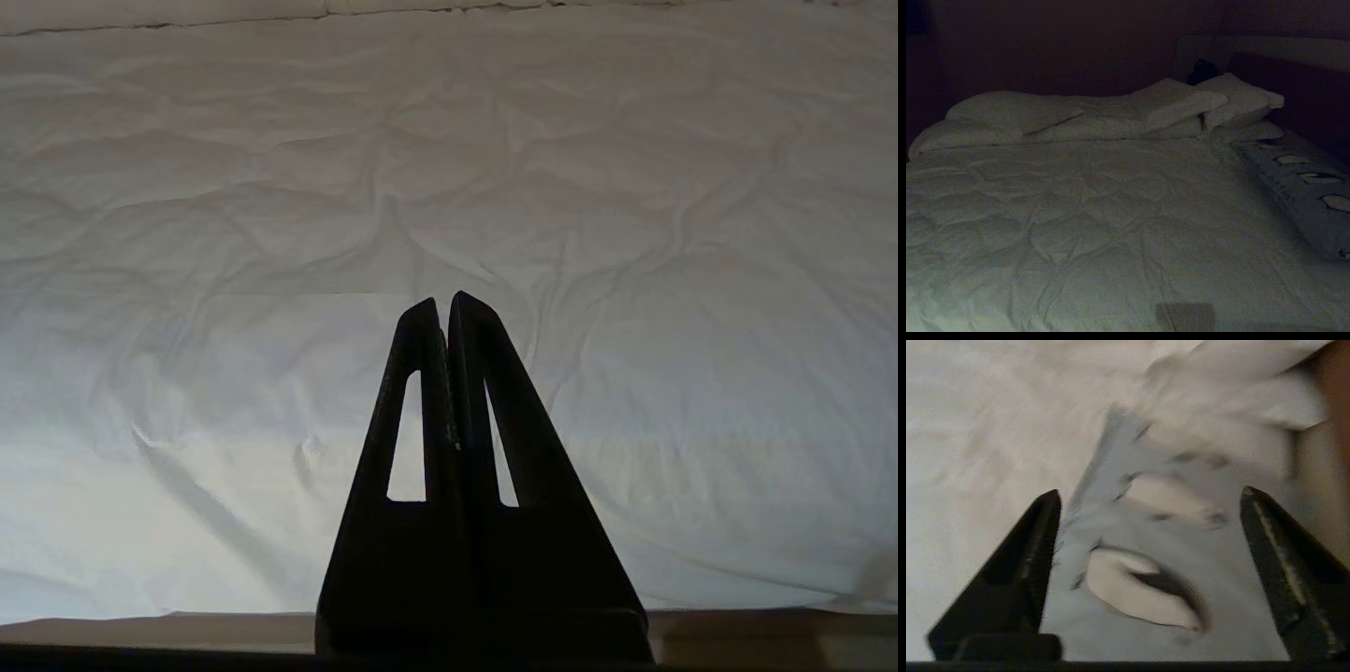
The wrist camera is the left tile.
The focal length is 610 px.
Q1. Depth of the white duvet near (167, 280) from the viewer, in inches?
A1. 20.5 inches.

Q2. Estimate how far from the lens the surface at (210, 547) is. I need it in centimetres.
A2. 48.9 centimetres.

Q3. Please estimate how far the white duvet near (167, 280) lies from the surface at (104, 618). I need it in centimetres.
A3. 33.1 centimetres.

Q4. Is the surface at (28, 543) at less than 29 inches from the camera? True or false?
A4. True.

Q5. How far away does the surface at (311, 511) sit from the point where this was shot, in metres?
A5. 0.477 metres.

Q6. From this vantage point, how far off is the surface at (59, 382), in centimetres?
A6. 44.2 centimetres.

